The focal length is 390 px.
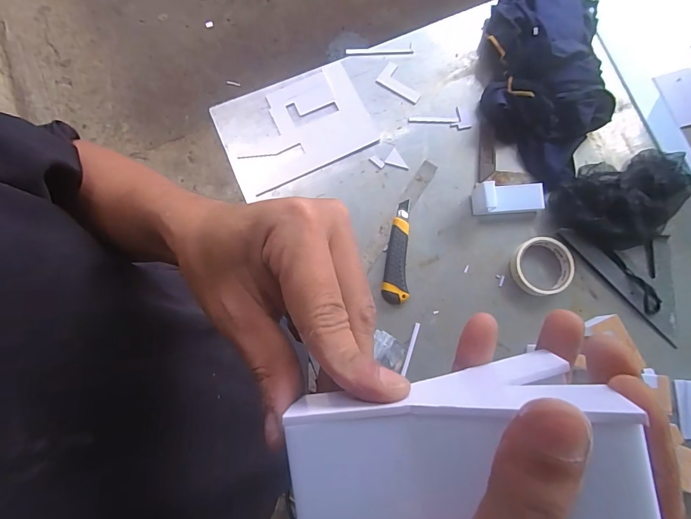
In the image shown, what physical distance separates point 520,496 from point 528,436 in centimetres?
1.6

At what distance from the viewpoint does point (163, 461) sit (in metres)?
0.226

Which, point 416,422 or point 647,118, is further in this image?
point 647,118

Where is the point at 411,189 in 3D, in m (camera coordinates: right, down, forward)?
(0.111, -0.119, 0.654)

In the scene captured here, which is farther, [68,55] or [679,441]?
[68,55]

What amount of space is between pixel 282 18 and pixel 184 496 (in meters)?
1.887

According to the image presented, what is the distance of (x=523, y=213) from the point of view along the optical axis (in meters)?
0.650

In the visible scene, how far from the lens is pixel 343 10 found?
171.4cm

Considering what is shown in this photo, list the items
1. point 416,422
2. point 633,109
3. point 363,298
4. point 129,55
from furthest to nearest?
point 129,55 → point 633,109 → point 363,298 → point 416,422

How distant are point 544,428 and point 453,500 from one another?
0.158 feet

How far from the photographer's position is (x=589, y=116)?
0.633 m

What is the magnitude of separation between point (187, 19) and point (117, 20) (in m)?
0.288

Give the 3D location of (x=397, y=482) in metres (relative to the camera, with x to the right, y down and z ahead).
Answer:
(0.018, 0.079, 0.136)

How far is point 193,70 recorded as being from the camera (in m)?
1.607

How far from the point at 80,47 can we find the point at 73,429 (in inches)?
80.42

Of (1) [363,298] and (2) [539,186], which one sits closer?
(1) [363,298]

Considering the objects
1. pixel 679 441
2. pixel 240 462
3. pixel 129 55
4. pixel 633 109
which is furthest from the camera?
pixel 129 55

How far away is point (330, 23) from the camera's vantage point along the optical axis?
169.0 centimetres

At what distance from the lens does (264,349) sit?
159 millimetres

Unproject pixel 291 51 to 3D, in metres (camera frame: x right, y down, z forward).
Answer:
(-0.226, -0.879, 1.629)

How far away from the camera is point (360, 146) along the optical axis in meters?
0.668

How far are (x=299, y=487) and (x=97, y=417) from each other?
0.420 ft

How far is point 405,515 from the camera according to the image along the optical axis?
0.134 metres
